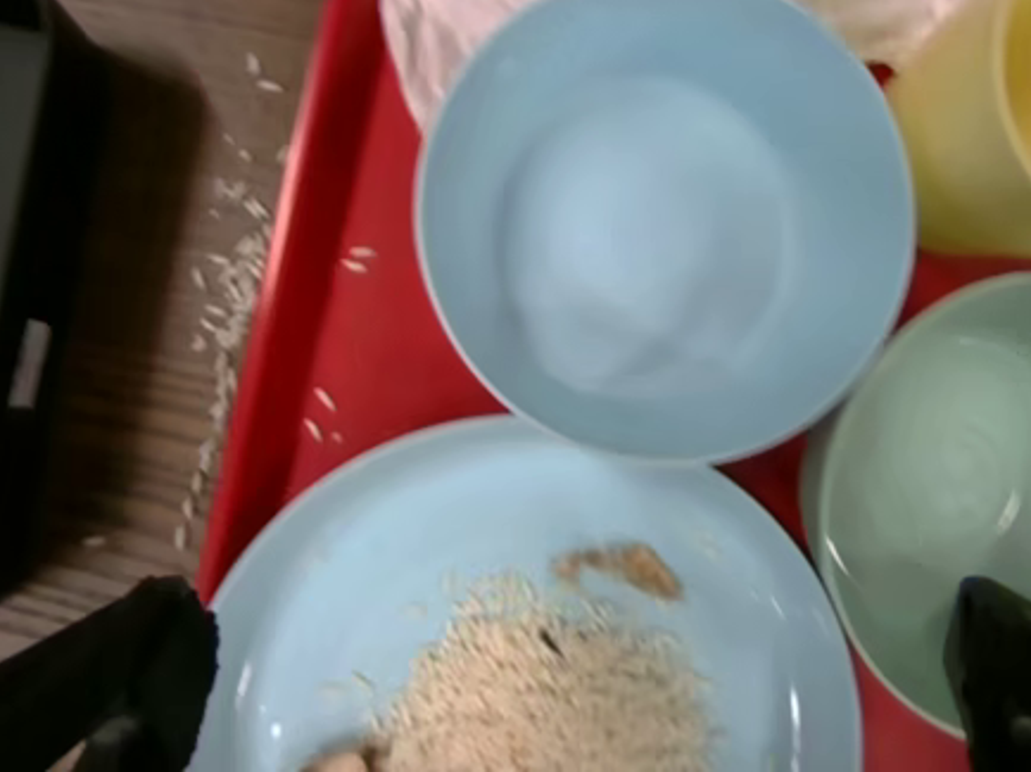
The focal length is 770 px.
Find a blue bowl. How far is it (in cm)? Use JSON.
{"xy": [666, 186], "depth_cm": 22.7}
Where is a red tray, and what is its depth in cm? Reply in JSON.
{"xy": [350, 340], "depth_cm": 22.2}
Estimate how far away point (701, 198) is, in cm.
22.7
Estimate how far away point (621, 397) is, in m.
0.221
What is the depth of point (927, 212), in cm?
20.1
